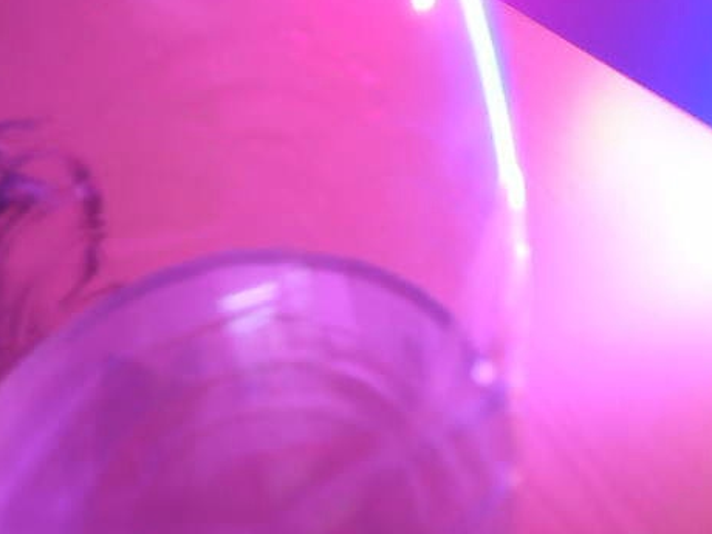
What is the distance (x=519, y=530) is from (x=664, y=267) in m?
0.218

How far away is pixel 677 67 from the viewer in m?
1.761

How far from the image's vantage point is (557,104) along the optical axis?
22.02 inches

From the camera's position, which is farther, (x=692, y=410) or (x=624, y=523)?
(x=692, y=410)

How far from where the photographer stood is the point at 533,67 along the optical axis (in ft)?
1.976

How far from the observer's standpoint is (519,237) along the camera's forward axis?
1.358 ft

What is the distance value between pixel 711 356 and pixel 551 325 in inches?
3.49

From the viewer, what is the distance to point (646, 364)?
0.356 meters

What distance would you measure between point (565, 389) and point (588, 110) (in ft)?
1.006

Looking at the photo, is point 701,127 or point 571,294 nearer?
point 571,294

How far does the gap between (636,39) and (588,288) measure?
1.632 metres

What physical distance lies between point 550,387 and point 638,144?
0.282 m

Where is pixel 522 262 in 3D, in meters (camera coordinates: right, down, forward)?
(0.094, -0.003, 0.396)

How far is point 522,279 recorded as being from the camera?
1.261 feet

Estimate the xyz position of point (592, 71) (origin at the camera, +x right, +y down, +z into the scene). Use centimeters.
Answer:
(21.1, -17.4, 62.6)

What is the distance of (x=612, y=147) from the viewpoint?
52.1cm

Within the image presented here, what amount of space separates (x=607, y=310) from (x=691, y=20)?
160.0cm

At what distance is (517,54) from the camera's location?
0.616 metres

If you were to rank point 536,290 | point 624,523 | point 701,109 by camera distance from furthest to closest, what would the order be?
point 701,109 > point 536,290 > point 624,523

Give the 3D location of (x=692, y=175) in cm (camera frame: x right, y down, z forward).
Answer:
(24.8, -6.7, 51.7)

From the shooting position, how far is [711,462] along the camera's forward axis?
31.9cm

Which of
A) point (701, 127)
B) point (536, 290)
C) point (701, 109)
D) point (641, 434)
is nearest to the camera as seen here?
point (641, 434)
